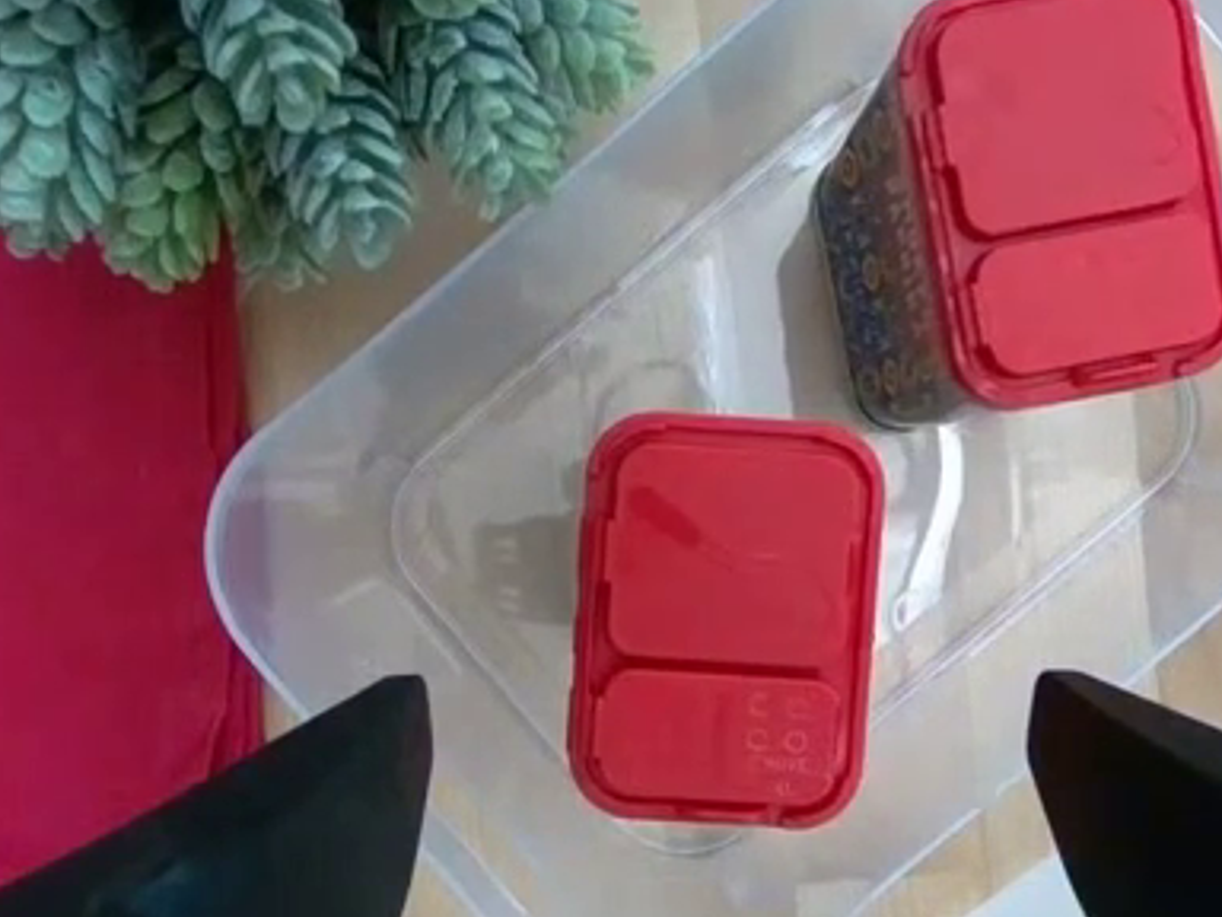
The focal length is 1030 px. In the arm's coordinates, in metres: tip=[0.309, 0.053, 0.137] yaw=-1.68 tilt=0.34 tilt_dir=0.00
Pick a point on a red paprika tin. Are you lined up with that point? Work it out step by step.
Red paprika tin: pixel (727, 568)
Going straight down, the gripper lands at: (717, 642)
Error right in the picture ≈ 0.002 m
Error up in the picture ≈ 0.012 m
Picture right, in the arm's axes = (cos(yaw), sin(yaw)) = (cos(-1.68), sin(-1.68)) = (-0.109, -0.994)
Picture up, in the arm's axes = (-sin(yaw), cos(yaw)) = (0.994, -0.109)
Move = error right · picture right + error up · picture up = 0.002 · (-0.109, -0.994) + 0.012 · (0.994, -0.109) = (0.012, -0.003) m
Target = tip + move = (0.309, 0.053) + (0.012, -0.003) = (0.321, 0.050) m
Length of the move = √(0.012² + (-0.003)²) = 0.012 m
Lined up (within 0.02 m)? 0.012 < 0.02, so yes
